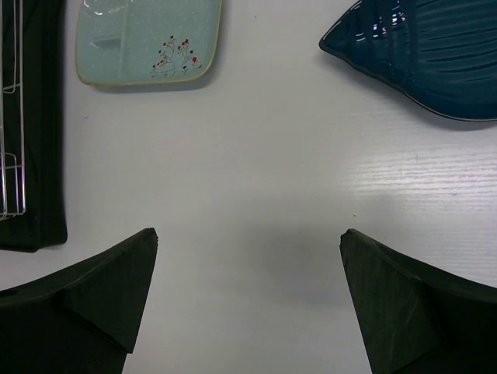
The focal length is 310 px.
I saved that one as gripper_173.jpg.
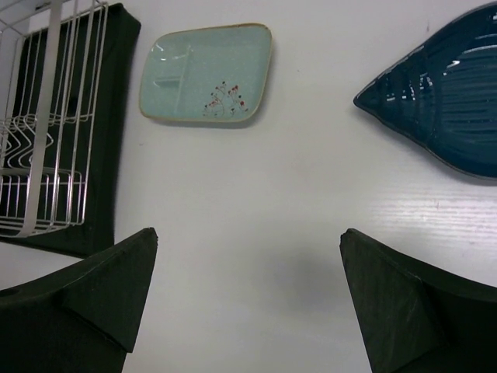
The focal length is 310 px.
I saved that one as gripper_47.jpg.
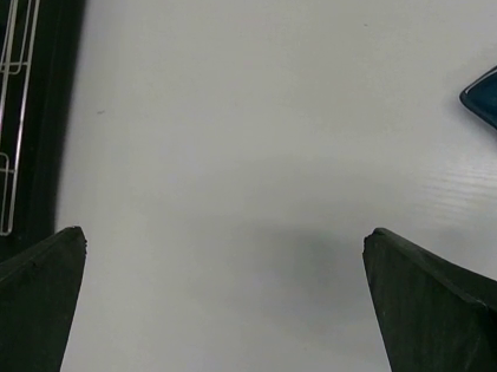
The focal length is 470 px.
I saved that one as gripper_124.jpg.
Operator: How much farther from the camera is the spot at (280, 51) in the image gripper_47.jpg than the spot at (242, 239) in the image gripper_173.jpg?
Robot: 66 mm
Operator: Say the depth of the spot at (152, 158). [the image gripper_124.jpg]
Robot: 440 mm
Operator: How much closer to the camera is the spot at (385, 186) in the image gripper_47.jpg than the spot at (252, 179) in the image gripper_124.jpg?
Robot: 70 mm
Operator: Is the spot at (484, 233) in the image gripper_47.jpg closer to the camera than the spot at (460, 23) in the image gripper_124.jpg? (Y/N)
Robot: Y
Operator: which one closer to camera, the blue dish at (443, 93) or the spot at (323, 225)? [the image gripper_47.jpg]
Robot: the blue dish at (443, 93)
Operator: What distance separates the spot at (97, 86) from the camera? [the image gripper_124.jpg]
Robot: 478 mm
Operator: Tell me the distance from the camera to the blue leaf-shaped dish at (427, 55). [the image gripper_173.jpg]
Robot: 251 mm
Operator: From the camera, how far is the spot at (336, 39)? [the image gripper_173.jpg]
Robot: 273 mm
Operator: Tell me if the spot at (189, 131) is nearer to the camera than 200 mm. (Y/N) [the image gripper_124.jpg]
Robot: N
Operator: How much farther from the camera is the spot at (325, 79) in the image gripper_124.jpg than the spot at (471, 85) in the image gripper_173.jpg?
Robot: 130 mm
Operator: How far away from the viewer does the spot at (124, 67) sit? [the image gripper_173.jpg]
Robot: 388 mm
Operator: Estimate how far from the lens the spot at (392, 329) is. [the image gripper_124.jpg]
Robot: 127 mm
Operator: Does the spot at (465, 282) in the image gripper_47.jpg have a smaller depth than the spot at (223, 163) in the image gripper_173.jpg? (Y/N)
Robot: Y
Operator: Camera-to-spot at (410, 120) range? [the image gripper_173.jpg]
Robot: 274 mm
